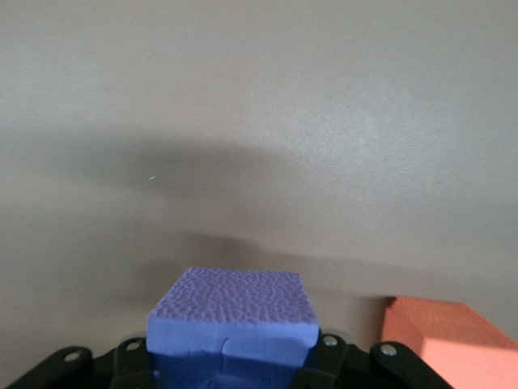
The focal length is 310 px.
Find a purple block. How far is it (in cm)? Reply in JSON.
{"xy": [232, 314], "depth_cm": 11.0}
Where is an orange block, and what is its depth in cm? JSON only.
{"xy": [470, 352], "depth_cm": 17.9}
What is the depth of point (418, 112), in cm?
21.3
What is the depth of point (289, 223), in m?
0.228
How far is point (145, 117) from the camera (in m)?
0.221
